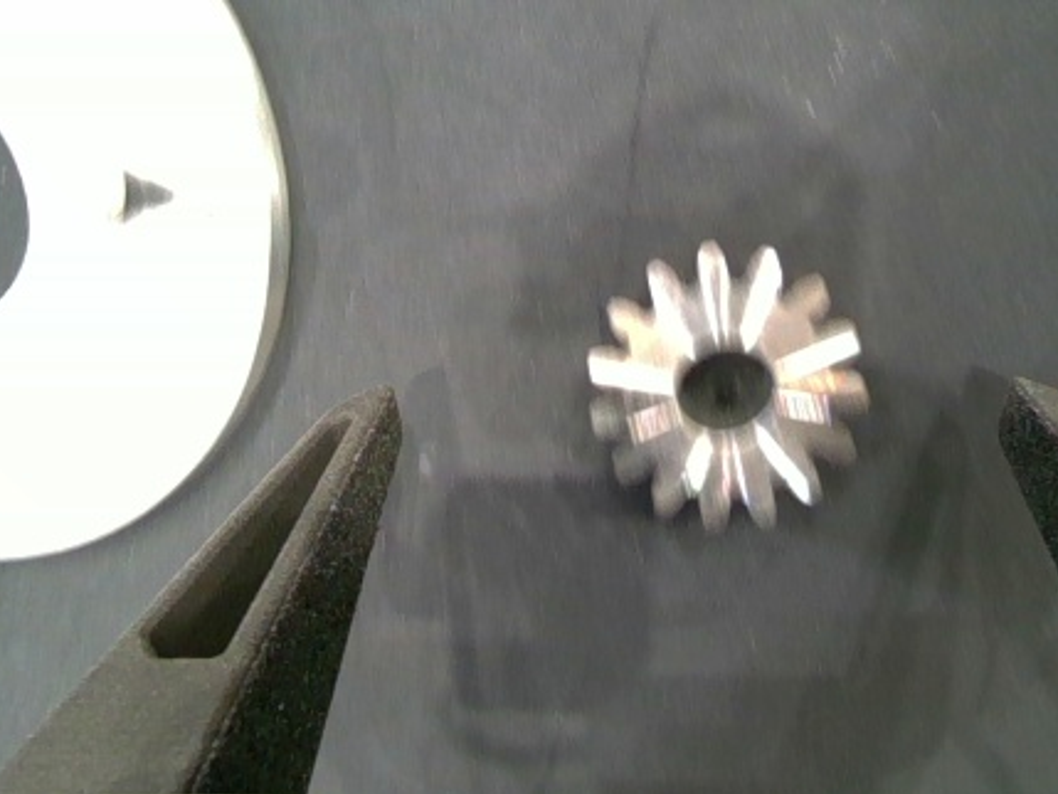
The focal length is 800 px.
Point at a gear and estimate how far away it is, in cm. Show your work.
Position in the image: (731, 390)
Edges: (600, 395), (858, 375)
Size in pixels = √((858 - 600)² + (395 - 375)²) = 259 px
Physical size ≈ 4.3 cm
Depth = focal length · physical size / size in pixels = 800 · 4.3 / 259 = 13.3 cm
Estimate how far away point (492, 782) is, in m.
0.171
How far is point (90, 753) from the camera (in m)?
0.067
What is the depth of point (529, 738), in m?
0.167
